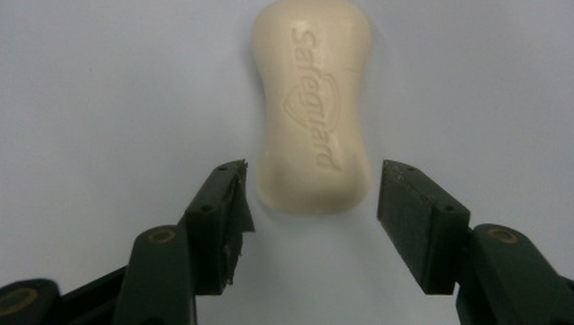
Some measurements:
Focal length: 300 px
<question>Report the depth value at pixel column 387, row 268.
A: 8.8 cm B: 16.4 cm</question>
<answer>B</answer>
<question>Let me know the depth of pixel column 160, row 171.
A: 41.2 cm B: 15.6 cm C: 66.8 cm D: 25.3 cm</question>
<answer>B</answer>
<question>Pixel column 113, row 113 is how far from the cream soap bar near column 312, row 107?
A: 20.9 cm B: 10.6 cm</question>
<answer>B</answer>
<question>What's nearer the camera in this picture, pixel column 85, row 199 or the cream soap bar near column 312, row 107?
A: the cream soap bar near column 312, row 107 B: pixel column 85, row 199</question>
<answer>A</answer>
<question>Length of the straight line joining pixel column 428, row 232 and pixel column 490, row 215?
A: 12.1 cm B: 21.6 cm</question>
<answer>A</answer>
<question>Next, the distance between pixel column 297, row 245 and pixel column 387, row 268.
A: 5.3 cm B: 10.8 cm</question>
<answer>A</answer>
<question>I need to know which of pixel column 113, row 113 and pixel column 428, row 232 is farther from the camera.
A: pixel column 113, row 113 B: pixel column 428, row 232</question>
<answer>A</answer>
